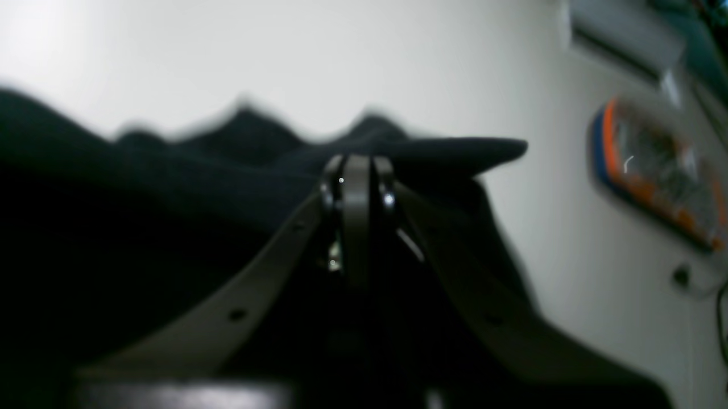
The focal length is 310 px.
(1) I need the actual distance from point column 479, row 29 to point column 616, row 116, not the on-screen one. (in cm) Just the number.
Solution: 18.0
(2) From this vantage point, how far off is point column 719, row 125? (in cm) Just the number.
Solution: 50.2
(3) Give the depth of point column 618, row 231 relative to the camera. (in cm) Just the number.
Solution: 31.3
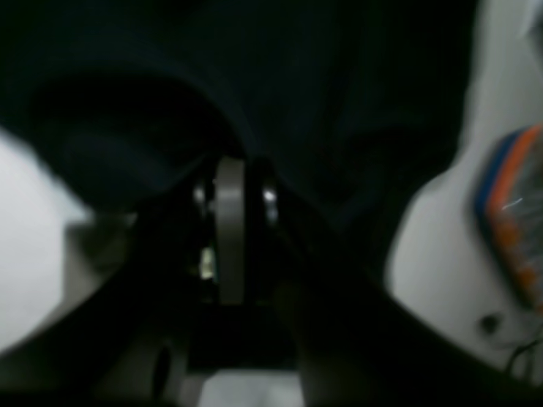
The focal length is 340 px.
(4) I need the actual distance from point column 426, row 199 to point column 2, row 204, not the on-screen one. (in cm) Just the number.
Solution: 27.6
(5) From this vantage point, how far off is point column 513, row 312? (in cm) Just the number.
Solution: 38.3
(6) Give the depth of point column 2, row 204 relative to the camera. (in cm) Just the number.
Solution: 11.9
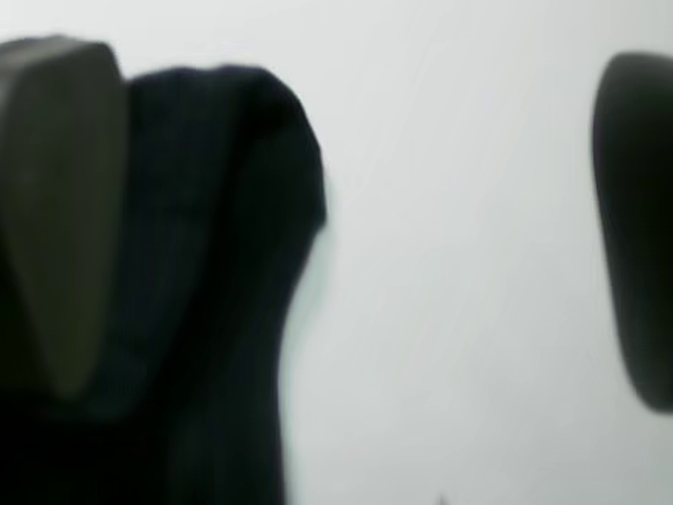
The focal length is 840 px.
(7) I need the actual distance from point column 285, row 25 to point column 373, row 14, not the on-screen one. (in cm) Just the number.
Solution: 3.6
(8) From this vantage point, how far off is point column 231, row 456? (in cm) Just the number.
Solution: 23.1
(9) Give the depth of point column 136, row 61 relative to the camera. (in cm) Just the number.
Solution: 26.9
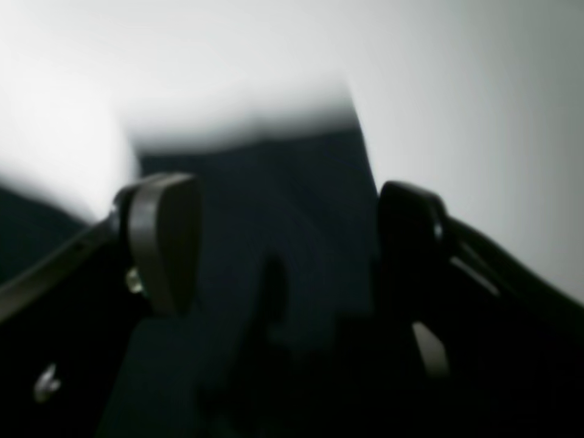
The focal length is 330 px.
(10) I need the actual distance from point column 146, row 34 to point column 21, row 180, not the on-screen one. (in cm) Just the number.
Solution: 14.3
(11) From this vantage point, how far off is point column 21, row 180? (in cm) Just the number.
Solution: 22.7
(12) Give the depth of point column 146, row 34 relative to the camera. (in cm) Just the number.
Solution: 25.7
